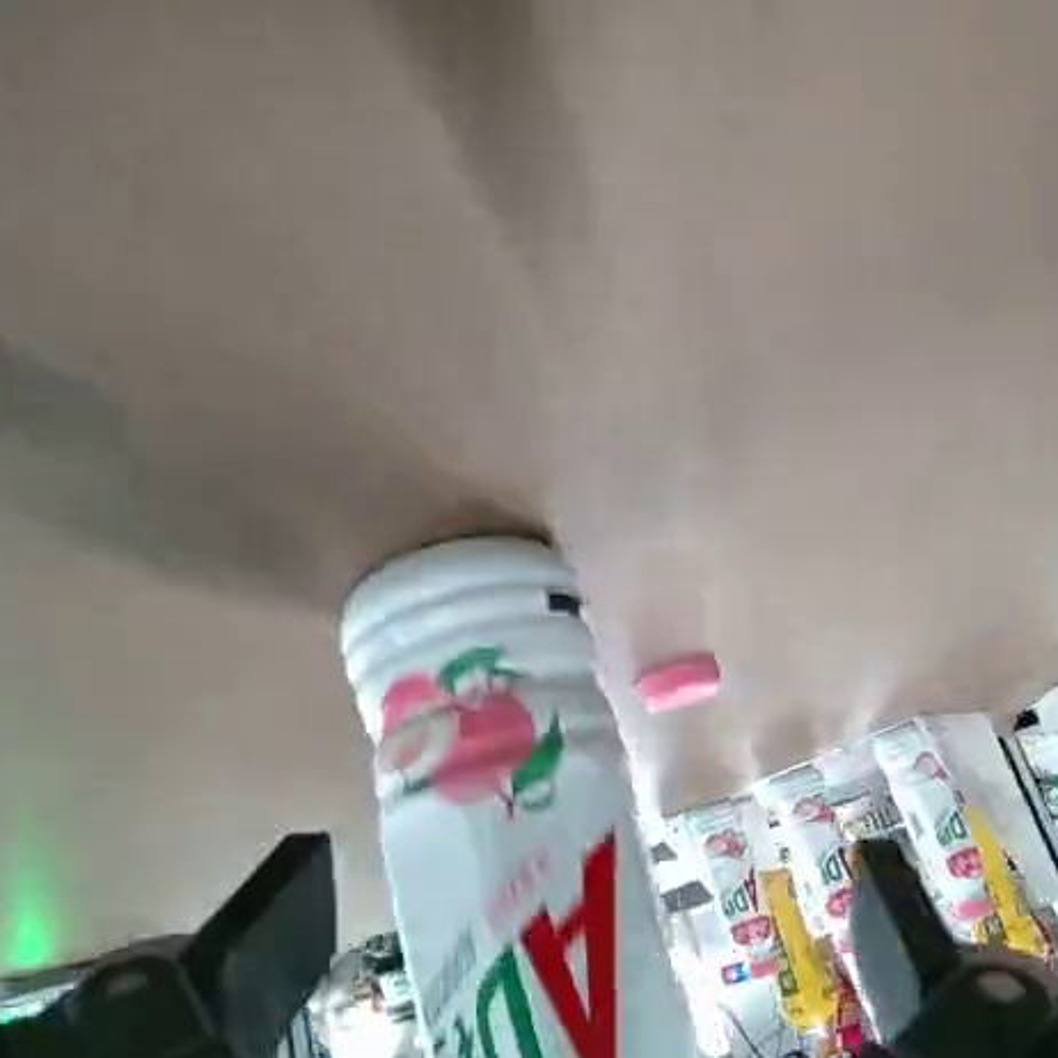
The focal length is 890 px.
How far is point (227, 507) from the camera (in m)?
0.178
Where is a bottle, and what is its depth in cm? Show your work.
Position in the image: (507, 850)
Opposite edges: (386, 867), (632, 804)
Apparent size = √((632 − 386)² + (867 − 804)²) = 254 px
Real size ≈ 5.8 cm
Depth = focal length × real size ÷ apparent size = 890 × 5.8 ÷ 254 = 20.3 cm
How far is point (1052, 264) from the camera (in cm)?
18.7
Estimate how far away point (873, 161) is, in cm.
14.2
